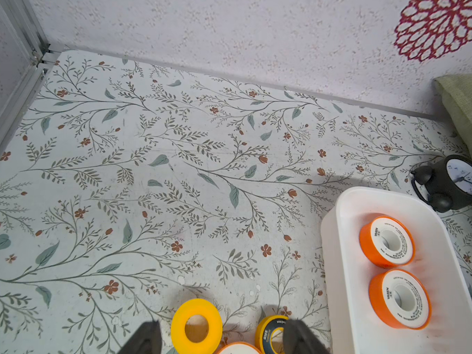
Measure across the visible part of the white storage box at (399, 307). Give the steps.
Physical size ≈ 17.5 cm
Opposite edges: (331, 330), (465, 285)
Apparent size = √((465 − 331)² + (330 − 285)²) = 141 px
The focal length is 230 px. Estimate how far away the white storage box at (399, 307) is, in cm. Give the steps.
Depth = focal length × physical size ÷ apparent size = 230 × 17.5 ÷ 141 = 28.5 cm
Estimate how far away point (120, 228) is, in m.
0.314
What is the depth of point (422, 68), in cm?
46.6
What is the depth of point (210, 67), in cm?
47.8
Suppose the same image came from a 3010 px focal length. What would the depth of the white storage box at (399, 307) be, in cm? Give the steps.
Depth = focal length × physical size ÷ apparent size = 3010 × 17.5 ÷ 141 = 373.6 cm
